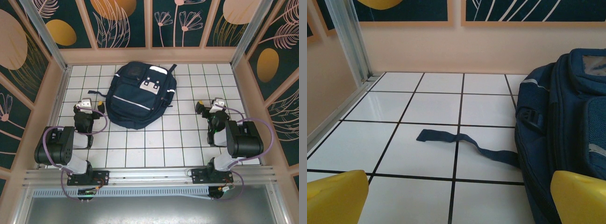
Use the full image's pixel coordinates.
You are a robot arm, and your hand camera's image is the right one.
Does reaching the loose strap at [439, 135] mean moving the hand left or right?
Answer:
left
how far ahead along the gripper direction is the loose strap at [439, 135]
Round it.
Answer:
6 inches
